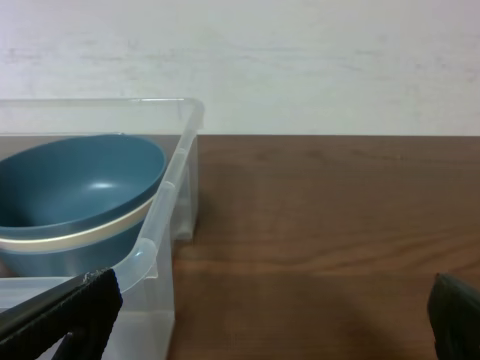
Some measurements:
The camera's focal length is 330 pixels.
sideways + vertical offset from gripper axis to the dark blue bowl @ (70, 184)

left 22.1 cm, then down 8.2 cm

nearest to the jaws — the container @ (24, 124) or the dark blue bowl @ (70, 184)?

the dark blue bowl

